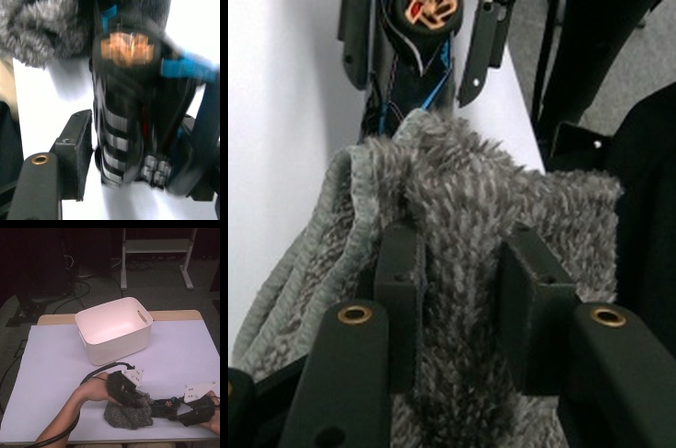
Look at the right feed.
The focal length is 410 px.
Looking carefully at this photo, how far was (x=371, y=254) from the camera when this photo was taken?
10.1cm

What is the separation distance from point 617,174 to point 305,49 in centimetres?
25.4

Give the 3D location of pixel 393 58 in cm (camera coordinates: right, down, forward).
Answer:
(-2.4, -6.7, 16.3)

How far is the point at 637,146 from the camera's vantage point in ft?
1.16

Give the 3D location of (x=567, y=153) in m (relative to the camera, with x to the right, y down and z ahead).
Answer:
(0.108, -0.066, 0.394)

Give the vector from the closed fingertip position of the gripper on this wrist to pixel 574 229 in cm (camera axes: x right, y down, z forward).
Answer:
(3.4, -0.6, 0.4)

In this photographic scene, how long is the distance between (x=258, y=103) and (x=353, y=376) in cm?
18.4

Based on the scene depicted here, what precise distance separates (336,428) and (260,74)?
20.6 cm

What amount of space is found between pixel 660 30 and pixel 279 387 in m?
1.49

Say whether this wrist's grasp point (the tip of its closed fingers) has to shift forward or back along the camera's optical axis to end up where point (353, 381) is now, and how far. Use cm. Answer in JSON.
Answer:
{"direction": "back", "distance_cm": 5.9}

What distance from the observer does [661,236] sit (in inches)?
11.51

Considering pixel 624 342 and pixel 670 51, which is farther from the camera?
pixel 670 51

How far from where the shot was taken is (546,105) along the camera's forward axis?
1.557 feet

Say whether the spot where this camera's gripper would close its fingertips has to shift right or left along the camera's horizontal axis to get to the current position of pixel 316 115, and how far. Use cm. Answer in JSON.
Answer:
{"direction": "left", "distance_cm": 7.0}

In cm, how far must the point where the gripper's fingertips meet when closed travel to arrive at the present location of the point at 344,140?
11.3

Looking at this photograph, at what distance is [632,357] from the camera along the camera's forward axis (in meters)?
0.06

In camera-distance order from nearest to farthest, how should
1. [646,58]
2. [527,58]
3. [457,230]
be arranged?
[457,230]
[527,58]
[646,58]

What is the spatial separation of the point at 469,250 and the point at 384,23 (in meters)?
0.11

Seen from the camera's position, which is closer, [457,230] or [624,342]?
[624,342]

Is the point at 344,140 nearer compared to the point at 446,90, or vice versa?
the point at 446,90

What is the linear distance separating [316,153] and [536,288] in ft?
0.50

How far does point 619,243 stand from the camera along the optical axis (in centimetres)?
30.4

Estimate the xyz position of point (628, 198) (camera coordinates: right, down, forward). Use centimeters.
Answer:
(13.6, -2.0, 32.5)

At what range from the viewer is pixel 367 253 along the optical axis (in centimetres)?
10.1

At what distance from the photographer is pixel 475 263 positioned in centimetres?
9.3

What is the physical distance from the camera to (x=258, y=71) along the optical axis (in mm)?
204

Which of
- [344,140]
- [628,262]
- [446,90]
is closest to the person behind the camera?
[446,90]
